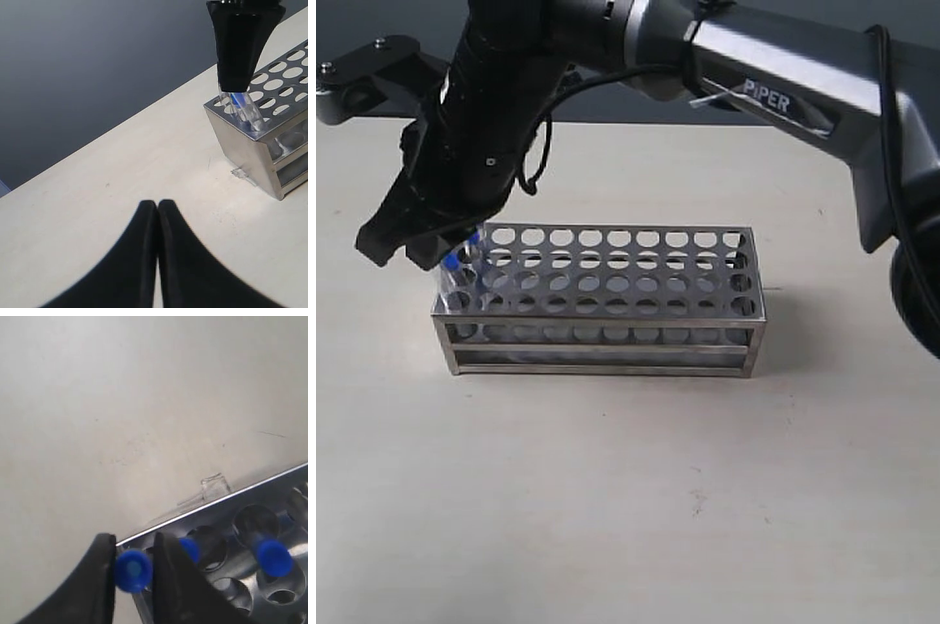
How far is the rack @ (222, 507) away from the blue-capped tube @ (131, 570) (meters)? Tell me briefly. 0.077 meters or so.
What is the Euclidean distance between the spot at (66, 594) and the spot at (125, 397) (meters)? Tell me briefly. Estimated: 0.212 meters.
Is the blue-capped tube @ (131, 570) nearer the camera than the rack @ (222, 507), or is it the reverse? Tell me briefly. Pretty sure it's the blue-capped tube.
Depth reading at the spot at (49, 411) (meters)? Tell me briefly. 0.276 meters.
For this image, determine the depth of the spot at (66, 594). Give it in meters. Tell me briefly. Approximately 0.078 meters.
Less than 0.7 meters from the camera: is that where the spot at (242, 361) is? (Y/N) Y
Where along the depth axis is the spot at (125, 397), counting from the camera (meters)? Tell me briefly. That's 0.273 meters.
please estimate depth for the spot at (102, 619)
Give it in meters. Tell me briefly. I'd estimate 0.077 meters.
